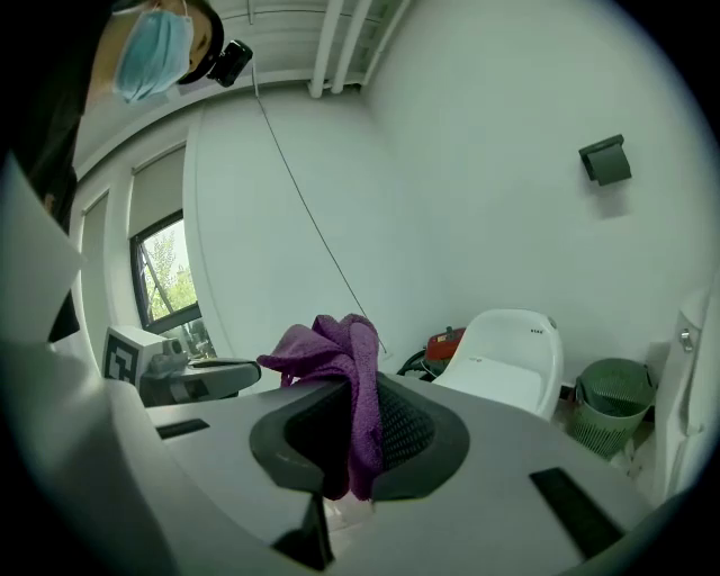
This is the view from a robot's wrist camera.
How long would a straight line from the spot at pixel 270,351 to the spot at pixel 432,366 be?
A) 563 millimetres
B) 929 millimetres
B
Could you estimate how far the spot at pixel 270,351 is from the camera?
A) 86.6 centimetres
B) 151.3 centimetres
A
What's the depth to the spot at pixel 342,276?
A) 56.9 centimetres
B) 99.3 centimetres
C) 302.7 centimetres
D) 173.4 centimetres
B
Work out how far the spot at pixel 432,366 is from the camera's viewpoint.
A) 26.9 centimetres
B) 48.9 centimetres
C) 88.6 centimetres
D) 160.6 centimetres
C
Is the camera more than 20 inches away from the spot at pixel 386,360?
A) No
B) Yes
B
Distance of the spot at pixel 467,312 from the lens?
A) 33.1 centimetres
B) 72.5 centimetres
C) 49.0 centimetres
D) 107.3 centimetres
D
